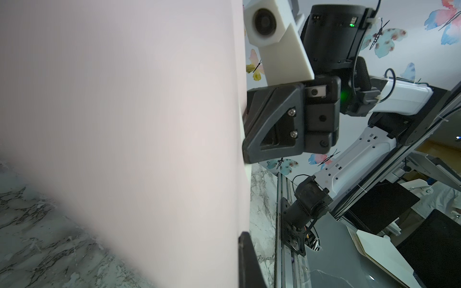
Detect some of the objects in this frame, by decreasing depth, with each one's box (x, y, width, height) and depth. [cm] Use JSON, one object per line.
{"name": "black monitor", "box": [345, 180, 74, 54], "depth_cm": 77.1}
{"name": "white board", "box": [357, 230, 63, 58], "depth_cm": 69.5}

